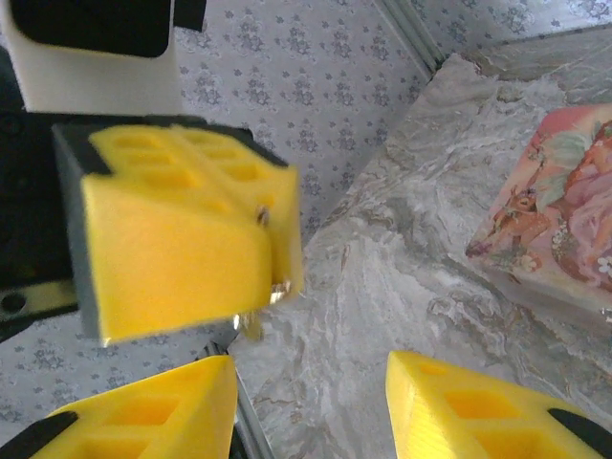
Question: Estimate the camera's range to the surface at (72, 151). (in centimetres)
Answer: 7.6 cm.

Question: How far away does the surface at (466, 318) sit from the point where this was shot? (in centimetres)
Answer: 39.7 cm.

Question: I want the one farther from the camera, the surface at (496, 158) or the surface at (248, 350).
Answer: The surface at (248, 350).

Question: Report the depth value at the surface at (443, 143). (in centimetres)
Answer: 57.9 cm.

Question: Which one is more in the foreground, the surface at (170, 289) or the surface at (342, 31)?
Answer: The surface at (170, 289).

